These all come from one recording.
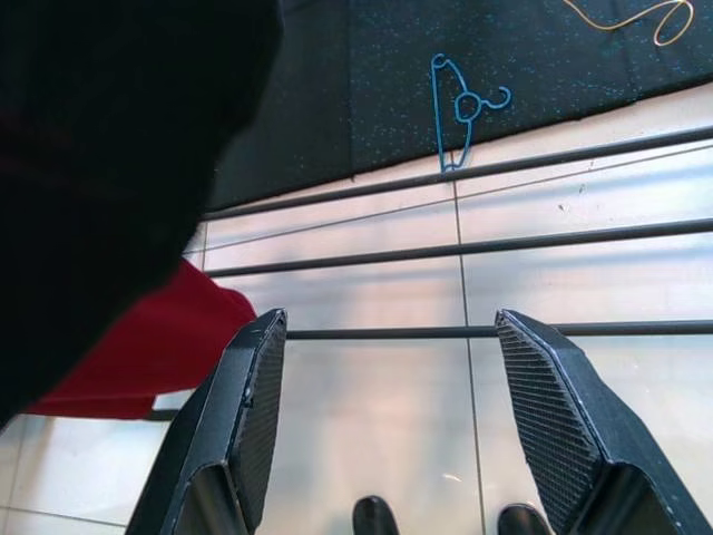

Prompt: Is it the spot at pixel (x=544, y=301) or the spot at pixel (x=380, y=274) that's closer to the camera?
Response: The spot at pixel (x=544, y=301)

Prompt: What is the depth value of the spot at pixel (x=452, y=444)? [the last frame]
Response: About 26 inches

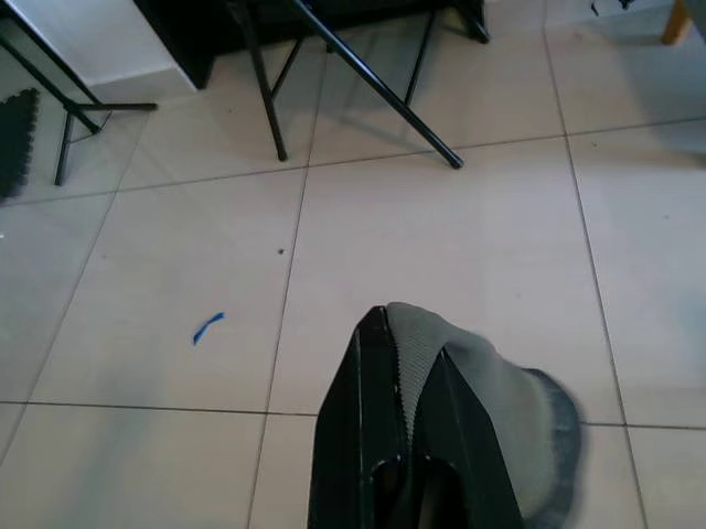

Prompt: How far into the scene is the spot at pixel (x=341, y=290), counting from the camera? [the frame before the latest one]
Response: About 33 inches

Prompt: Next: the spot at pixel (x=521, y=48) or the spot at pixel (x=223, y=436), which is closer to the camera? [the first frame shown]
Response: The spot at pixel (x=223, y=436)

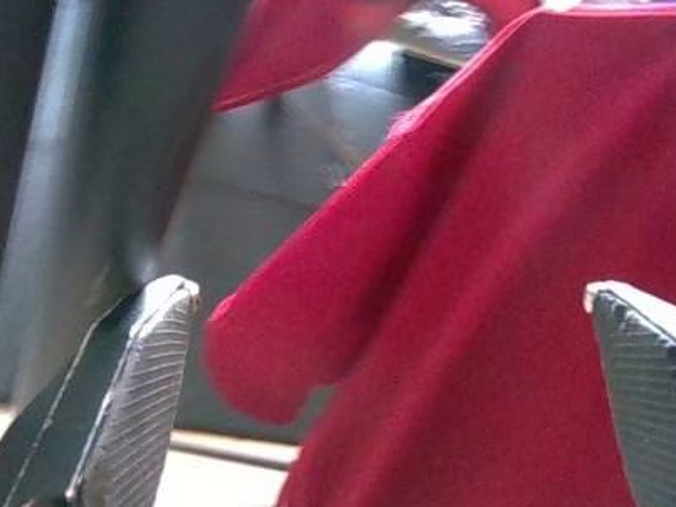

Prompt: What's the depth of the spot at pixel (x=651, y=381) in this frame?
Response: About 4 inches

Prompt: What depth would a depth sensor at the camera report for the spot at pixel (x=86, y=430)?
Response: About 3 inches

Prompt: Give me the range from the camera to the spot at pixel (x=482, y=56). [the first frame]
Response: About 33 inches

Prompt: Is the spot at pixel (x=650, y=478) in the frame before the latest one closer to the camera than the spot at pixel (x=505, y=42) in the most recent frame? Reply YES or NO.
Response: NO

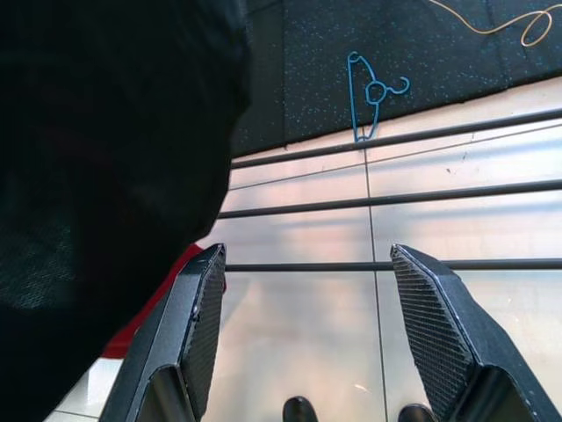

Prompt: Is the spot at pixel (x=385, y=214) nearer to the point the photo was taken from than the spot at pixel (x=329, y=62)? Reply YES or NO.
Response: YES

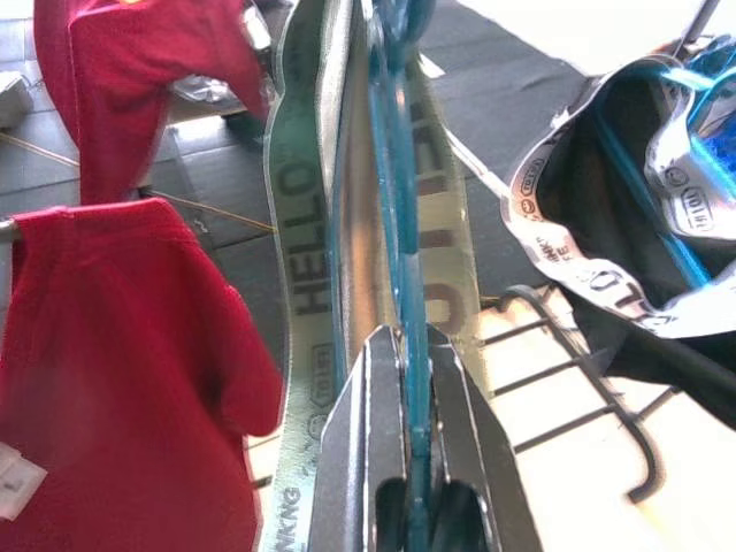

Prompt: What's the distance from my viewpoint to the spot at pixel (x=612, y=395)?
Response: About 37 inches

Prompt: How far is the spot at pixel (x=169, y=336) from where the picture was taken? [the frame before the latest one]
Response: About 3 inches

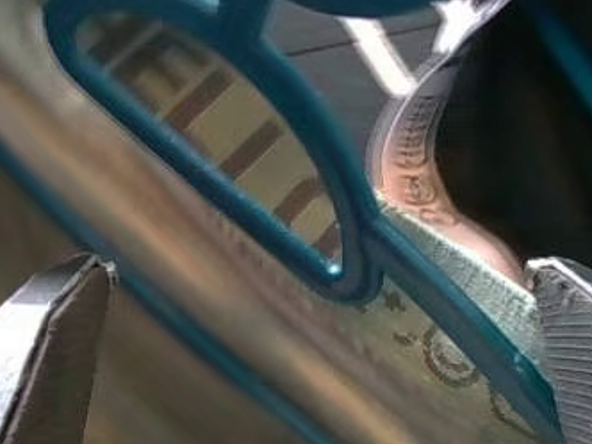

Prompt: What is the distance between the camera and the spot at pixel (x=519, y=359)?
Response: About 5 inches

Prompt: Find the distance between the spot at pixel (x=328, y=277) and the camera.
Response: About 5 inches

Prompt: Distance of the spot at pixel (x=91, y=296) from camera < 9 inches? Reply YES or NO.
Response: YES

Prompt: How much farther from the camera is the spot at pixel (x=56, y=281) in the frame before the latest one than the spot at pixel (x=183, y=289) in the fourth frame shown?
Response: 7 inches

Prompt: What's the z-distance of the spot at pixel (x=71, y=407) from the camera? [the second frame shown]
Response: About 37 inches

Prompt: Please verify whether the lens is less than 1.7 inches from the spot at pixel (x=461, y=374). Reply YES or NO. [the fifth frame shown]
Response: NO

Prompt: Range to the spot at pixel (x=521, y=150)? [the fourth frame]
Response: About 27 inches

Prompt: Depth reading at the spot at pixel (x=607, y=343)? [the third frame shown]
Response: About 4 inches

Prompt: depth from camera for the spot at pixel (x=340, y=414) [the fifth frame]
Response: About 3 inches

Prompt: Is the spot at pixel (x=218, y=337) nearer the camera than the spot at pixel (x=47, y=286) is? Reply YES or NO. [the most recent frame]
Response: NO

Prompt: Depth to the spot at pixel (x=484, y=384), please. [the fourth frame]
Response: About 3 inches

